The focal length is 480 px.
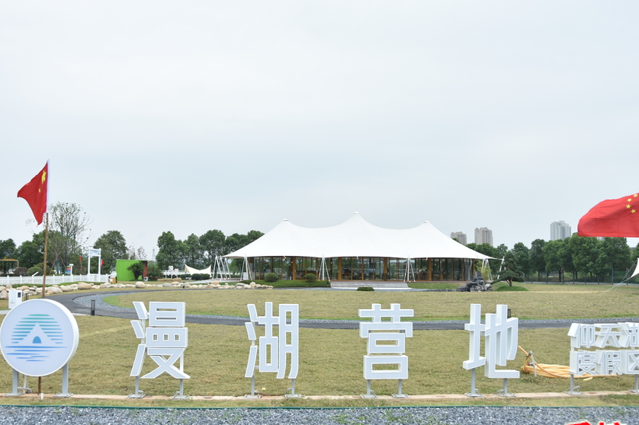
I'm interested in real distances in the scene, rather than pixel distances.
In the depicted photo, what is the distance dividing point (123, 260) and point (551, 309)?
31782 millimetres

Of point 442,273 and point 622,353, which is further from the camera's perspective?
point 442,273

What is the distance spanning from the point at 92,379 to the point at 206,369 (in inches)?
54.7

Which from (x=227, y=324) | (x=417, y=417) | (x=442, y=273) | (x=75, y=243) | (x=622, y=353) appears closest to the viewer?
(x=417, y=417)

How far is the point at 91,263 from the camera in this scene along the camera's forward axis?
147 ft

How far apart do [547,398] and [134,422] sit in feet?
13.5

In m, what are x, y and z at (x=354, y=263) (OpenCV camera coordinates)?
(2.42, 3.49, 32.37)

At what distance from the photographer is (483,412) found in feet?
14.7

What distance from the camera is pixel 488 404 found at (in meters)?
4.73

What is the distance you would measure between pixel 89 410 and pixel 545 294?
2166cm

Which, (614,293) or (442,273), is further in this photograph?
(442,273)

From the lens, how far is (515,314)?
532 inches

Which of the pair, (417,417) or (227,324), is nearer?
(417,417)

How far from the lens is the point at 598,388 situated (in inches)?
217

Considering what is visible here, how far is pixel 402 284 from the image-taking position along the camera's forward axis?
31115mm

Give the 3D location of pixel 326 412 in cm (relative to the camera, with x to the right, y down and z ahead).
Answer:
(7, 189, 442)

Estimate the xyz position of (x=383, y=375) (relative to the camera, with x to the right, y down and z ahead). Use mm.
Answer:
(652, 1672, 4827)

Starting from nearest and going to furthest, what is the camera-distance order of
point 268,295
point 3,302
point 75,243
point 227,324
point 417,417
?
point 417,417, point 227,324, point 3,302, point 268,295, point 75,243

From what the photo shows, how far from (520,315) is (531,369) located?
758 centimetres

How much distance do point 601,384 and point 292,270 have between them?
28.1 m

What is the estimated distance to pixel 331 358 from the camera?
23.7ft

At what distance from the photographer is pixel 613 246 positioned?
3997 centimetres

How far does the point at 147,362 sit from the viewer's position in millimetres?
7225
